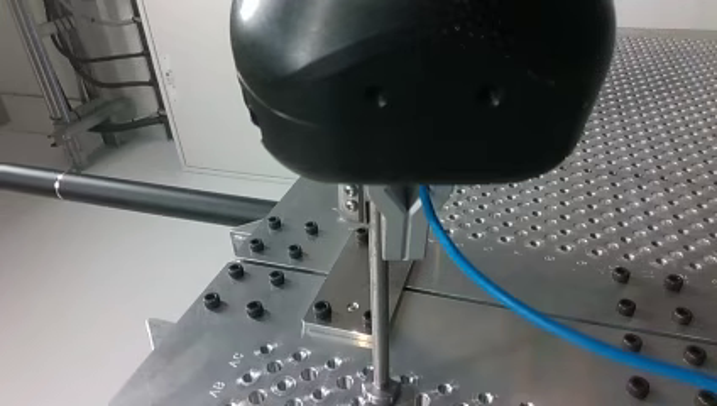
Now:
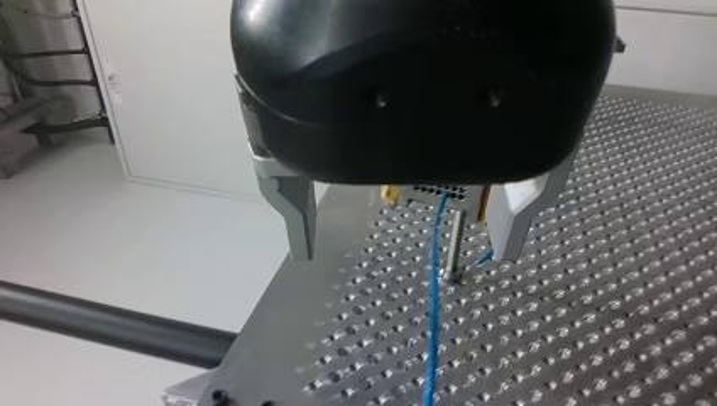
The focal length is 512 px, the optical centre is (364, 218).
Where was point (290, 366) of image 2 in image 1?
[322, 206]
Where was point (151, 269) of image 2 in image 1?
[206, 244]
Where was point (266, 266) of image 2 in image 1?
hidden
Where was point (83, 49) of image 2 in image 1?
[143, 52]
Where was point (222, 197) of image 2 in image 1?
[269, 182]
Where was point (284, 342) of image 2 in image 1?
[318, 194]
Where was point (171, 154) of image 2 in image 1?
[222, 143]
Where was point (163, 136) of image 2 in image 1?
[215, 126]
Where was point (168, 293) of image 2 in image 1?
[222, 263]
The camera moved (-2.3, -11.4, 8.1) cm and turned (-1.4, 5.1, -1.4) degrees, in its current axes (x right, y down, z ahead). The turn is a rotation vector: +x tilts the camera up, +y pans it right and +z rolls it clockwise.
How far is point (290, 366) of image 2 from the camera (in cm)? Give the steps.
Match in image 1: (322, 206)
Lens distortion: small
Corrected for the turn = (322, 206) rotated by (1.4, -5.1, 1.4) degrees = (276, 192)
Disparity in y = 192 - 366 = -174 px
Pixels from centre = 192 - 218 = -26 px
Depth = (focal length * move down - pixels from centre * move ahead) / disparity = (512 * (-11.4) - (-26) * 8.1) / (-174) = (-5836.8 - (-210.6)) / (-174) = -5626.2 / (-174) = 32.3 cm
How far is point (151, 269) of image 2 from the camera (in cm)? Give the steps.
Match in image 1: (206, 244)
Lens distortion: small
Corrected for the turn = (206, 244) rotated by (1.4, -5.1, 1.4) degrees = (154, 228)
Disparity in y = 228 - 269 = -41 px
Pixels from centre = 228 - 218 = 10 px
Depth = (focal length * move down - pixels from centre * move ahead) / disparity = (512 * (-11.4) - 10 * 8.1) / (-41) = (-5836.8 - 81) / (-41) = -5917.8 / (-41) = 144.3 cm
